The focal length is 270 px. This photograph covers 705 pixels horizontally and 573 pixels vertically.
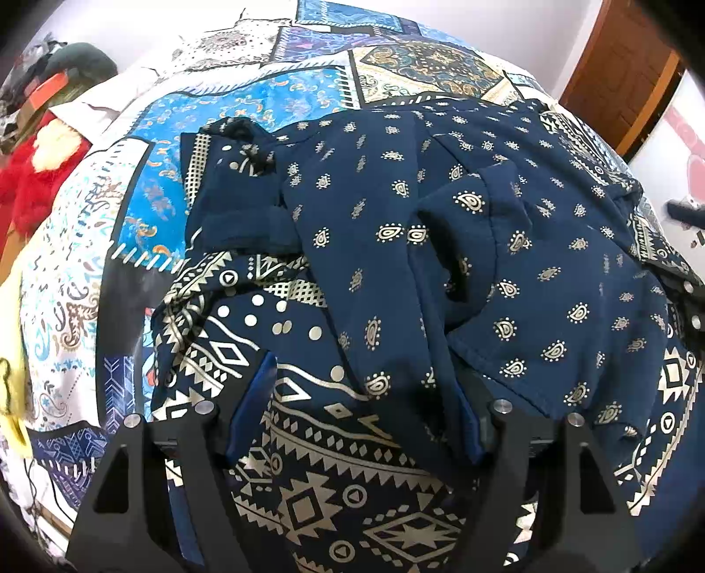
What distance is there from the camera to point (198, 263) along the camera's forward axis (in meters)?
0.168

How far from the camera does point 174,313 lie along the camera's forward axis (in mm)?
146

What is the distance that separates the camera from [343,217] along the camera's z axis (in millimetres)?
147

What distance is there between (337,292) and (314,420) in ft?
0.218

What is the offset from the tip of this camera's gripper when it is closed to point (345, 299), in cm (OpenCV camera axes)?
(-0.3, -2.8, 0.0)

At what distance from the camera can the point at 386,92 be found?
0.820ft

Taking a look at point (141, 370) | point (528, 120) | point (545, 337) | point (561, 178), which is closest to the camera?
point (545, 337)

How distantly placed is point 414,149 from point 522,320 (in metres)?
0.117

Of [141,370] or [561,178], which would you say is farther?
[561,178]

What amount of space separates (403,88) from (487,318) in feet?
0.896

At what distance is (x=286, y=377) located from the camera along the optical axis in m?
0.141

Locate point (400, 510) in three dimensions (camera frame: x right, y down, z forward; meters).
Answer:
(0.021, 0.102, 0.088)

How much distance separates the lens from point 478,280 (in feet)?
0.382

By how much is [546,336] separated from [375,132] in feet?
0.531

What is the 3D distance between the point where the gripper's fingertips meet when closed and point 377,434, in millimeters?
42

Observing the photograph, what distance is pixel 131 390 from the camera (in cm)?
12.0

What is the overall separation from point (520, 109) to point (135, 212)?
37.2cm

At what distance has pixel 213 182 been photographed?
18.9 centimetres

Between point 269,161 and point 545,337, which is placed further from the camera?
point 269,161

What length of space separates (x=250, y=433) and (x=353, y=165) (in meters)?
0.152

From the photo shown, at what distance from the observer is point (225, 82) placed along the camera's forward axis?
26.1 cm

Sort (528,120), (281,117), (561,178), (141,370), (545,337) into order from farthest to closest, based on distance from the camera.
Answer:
1. (281,117)
2. (528,120)
3. (561,178)
4. (141,370)
5. (545,337)

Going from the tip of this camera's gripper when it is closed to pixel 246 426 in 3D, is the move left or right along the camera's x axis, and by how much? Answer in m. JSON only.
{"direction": "left", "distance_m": 0.034}

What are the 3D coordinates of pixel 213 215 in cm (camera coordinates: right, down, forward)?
(-10.4, -5.1, 17.9)

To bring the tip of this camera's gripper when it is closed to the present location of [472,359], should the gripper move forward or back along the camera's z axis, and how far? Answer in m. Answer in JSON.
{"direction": "back", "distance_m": 0.022}

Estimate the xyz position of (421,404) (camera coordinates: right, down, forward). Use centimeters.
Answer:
(2.5, 4.5, 9.2)
